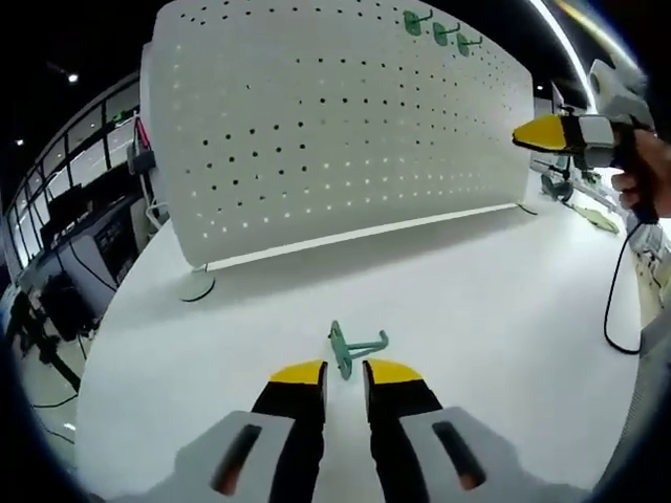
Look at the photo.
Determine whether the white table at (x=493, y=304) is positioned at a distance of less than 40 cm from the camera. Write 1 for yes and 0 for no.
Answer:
1
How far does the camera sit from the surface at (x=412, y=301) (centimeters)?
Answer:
19.4
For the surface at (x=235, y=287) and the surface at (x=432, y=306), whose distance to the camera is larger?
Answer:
surface at (x=235, y=287)
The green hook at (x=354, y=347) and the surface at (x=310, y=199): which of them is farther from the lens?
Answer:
surface at (x=310, y=199)
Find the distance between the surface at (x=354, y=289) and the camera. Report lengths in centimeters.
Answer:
21.2
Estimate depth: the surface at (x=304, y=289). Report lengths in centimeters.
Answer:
21.6
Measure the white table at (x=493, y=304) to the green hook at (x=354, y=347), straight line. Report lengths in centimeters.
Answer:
14.4
